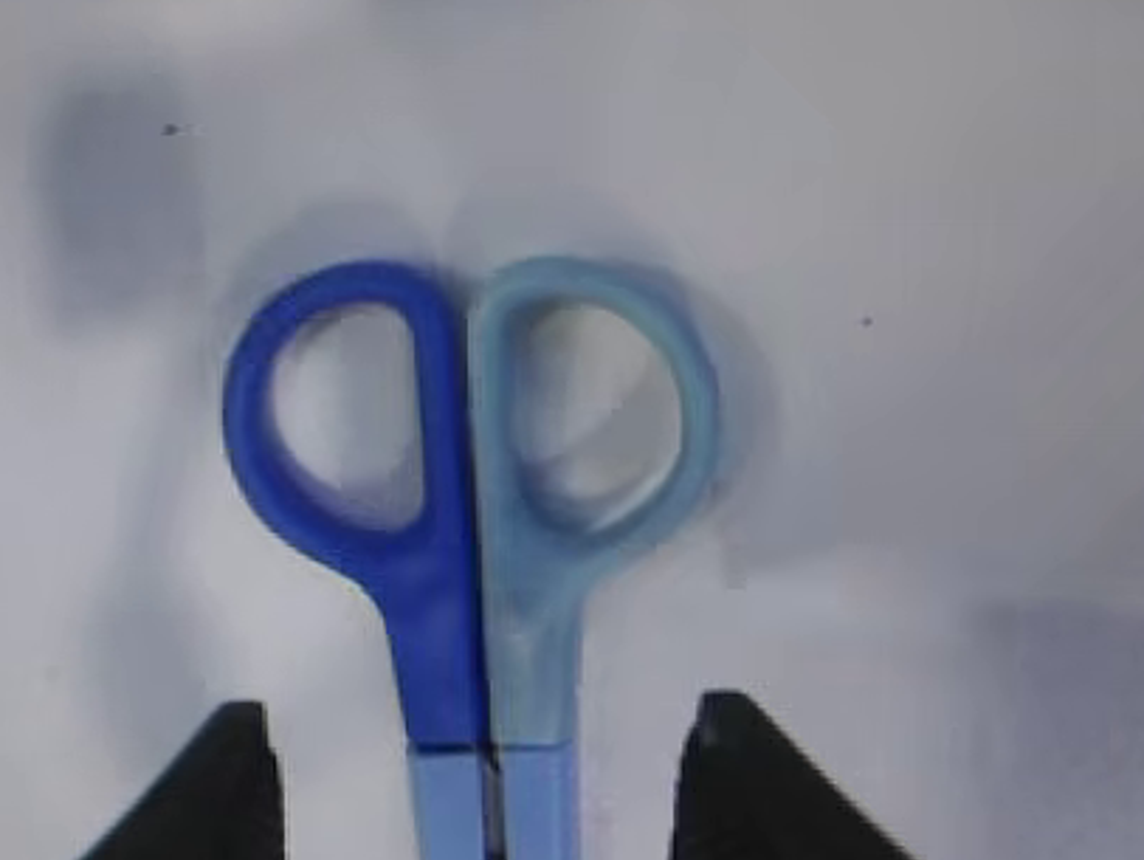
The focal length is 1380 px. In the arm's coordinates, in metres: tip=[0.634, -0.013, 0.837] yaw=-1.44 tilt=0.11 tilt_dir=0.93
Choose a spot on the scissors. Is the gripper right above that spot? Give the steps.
Scissors: pixel (469, 641)
Spot straight below the gripper: (486, 582)
Gap right in the image ≈ -0.002 m
Gap up in the image ≈ -0.007 m
Image right, in the arm's axes = (cos(yaw), sin(yaw)) = (cos(-1.44), sin(-1.44)) = (0.130, -0.991)
Image up, in the arm's axes = (-sin(yaw), cos(yaw)) = (0.991, 0.130)
Move = gap right × image right + gap up × image up = -0.002 × (0.130, -0.991) + (-0.007) × (0.991, 0.130) = (-0.007, 0.001) m
Target = tip + move = (0.634, -0.013) + (-0.007, 0.001) = (0.627, -0.012) m
Distance to move = √((-0.007)² + 0.001²) = 0.007 m
Lined up (within 0.02 m)? 0.007 < 0.02, so yes
